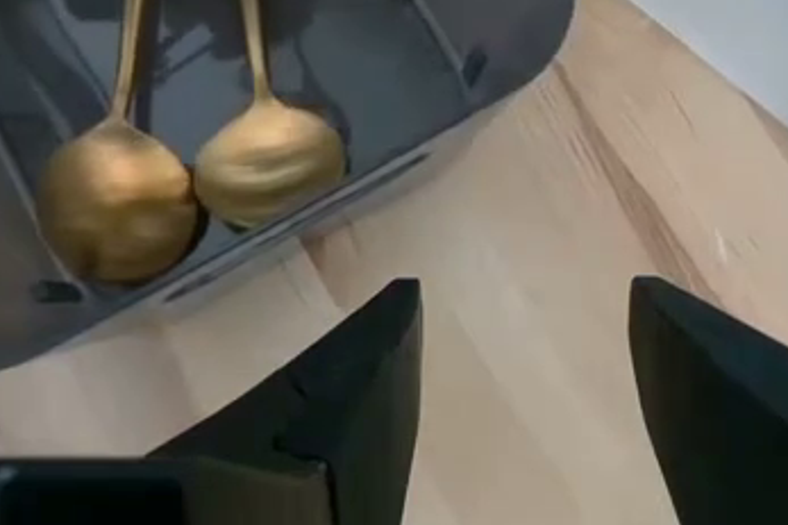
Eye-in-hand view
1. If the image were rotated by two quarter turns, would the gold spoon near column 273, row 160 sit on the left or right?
right
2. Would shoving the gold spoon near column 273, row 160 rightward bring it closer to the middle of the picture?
yes
